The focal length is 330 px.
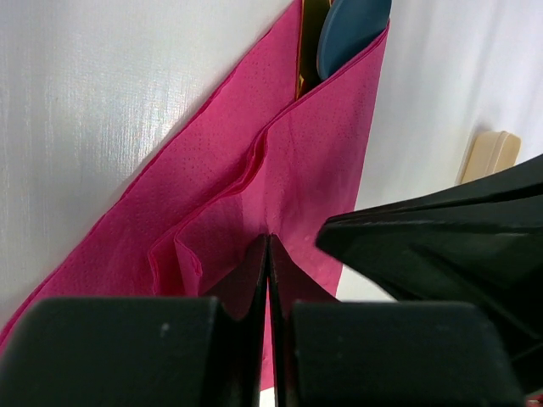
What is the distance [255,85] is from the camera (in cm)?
12.3

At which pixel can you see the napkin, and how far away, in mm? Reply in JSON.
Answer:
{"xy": [280, 161], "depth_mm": 140}

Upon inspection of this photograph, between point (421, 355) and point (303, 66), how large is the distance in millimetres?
125

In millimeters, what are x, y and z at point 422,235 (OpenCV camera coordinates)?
(53, 11, 117)

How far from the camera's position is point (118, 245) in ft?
0.356

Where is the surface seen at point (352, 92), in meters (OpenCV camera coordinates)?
(0.036, -0.050, 0.148)

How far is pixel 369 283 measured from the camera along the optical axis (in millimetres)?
231

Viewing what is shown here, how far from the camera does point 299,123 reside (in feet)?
0.457

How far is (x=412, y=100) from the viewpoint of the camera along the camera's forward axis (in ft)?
0.646

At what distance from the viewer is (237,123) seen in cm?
12.3

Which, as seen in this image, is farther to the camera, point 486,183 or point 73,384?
point 486,183

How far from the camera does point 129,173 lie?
0.107m

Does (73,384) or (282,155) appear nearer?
(73,384)

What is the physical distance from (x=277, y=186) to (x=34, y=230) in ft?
0.285

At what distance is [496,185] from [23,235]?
152 mm

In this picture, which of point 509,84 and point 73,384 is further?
point 509,84

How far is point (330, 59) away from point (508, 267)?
0.099 m

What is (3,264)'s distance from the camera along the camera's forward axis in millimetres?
92
